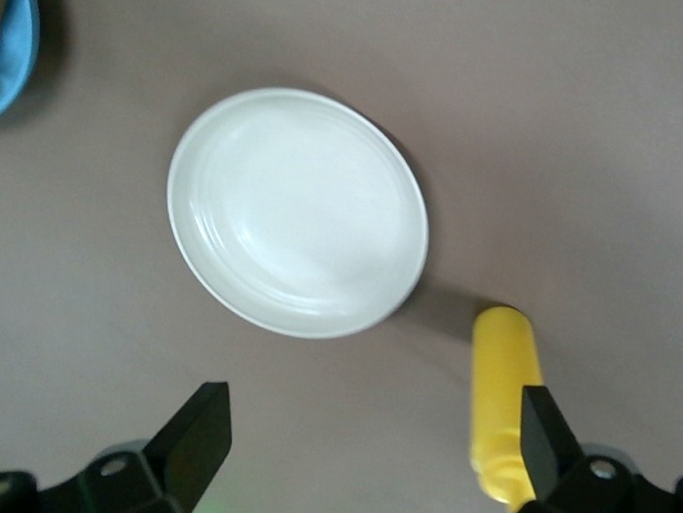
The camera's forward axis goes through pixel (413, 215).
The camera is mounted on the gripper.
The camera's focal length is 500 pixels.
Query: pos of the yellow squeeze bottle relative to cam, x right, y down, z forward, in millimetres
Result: (65, 102, 350)
